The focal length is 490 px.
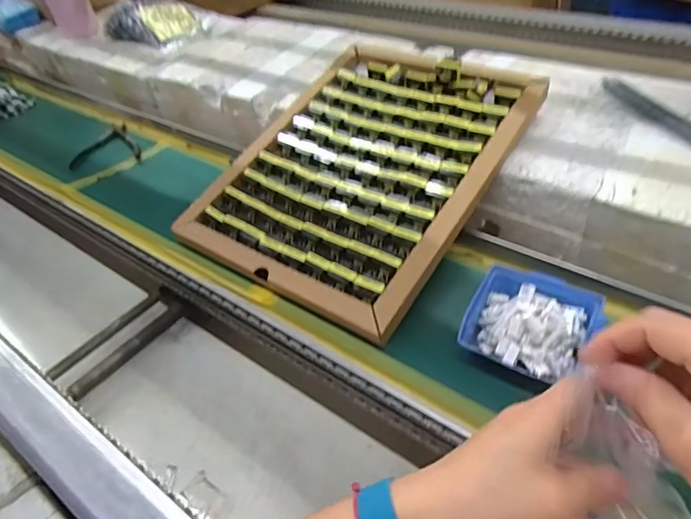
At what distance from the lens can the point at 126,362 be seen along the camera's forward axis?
58.3 cm

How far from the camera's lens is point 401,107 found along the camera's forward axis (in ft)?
2.026

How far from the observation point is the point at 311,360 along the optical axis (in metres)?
0.473

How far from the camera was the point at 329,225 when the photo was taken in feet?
1.761

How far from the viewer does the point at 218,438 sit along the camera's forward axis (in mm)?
526

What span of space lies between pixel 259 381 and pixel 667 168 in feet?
1.641

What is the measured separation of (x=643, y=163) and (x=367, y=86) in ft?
1.132

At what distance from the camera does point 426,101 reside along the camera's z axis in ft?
2.014

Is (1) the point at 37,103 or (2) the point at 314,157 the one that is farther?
(1) the point at 37,103

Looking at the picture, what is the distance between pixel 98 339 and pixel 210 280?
18.4 centimetres

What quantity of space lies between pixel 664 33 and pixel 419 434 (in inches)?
39.24

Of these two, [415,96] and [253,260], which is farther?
[415,96]

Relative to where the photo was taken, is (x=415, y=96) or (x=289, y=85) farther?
(x=289, y=85)

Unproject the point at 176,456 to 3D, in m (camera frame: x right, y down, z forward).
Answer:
(-0.178, 0.207, 0.511)

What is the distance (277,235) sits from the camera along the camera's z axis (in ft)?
1.778

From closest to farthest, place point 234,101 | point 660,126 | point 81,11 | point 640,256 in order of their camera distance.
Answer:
point 640,256 → point 660,126 → point 234,101 → point 81,11

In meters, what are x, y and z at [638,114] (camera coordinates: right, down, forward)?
(0.352, -0.175, 0.583)

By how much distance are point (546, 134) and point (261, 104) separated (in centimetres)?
42.0

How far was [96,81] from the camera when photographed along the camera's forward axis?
1.017m

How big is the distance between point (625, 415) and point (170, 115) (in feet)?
2.927

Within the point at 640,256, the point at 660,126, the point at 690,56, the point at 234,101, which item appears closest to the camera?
the point at 640,256

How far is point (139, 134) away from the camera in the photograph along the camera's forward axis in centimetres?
83.3

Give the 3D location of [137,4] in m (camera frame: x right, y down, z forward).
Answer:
(-0.432, -0.531, 1.009)
